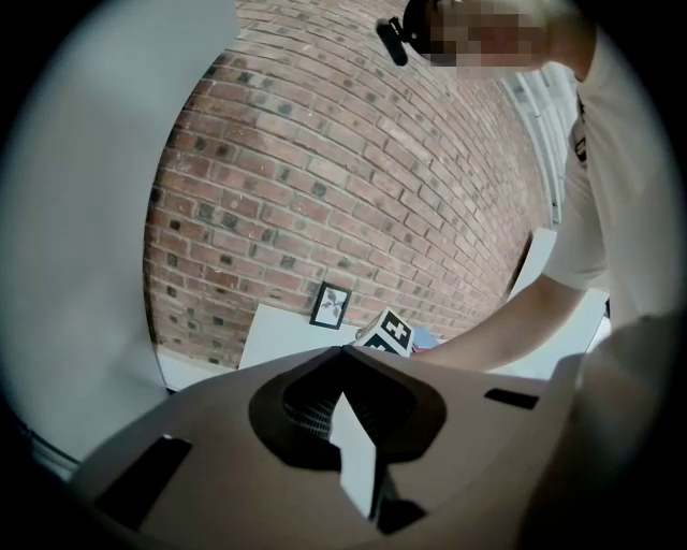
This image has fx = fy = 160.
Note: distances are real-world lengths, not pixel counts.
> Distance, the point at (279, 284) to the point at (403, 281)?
47.3 centimeters
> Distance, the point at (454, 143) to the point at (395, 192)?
38.7 centimeters
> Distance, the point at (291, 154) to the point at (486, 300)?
151.9 centimeters
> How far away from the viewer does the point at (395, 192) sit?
49.4 centimeters
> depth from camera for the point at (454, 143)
48.0 centimeters
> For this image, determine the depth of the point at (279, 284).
49.3 centimeters
